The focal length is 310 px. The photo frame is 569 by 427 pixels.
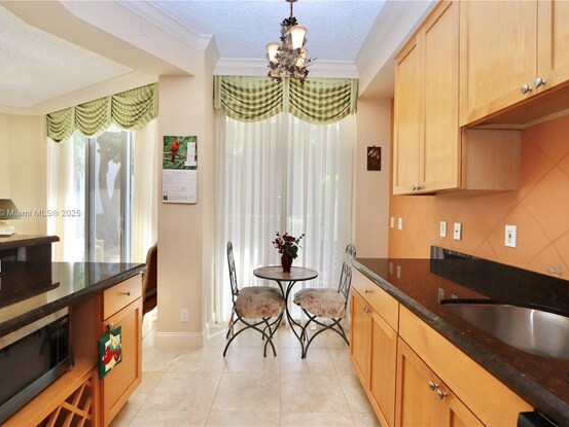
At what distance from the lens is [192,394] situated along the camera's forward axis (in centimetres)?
218

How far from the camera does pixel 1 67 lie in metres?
3.29

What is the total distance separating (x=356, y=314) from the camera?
2.27 metres

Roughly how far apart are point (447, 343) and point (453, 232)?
1.31m

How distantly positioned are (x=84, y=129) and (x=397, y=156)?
12.2 ft

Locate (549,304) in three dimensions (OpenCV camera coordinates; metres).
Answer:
(1.10, 0.37, 1.30)

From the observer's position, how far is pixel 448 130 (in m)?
1.71

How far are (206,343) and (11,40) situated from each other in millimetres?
3359

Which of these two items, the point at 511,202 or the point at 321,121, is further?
the point at 321,121

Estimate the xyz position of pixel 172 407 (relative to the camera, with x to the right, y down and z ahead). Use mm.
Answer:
(-747, 1289, 2028)

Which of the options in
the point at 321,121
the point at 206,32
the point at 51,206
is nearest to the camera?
the point at 206,32

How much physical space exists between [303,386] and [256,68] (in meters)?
2.96

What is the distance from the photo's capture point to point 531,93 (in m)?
1.16

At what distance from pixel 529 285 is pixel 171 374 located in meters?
2.45

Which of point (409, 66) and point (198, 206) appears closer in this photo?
point (409, 66)

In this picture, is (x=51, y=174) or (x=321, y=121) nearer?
(x=321, y=121)

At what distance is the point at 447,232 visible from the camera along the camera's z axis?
2.27 metres

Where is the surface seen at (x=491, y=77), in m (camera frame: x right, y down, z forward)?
(0.91, -0.60, 1.38)

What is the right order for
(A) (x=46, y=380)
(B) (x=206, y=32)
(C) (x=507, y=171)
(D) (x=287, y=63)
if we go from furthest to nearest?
(B) (x=206, y=32) > (D) (x=287, y=63) > (C) (x=507, y=171) > (A) (x=46, y=380)

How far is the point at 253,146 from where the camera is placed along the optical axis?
3.37 meters

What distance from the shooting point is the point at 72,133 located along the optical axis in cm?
408

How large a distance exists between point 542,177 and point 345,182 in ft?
6.56

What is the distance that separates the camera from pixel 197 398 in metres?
2.13
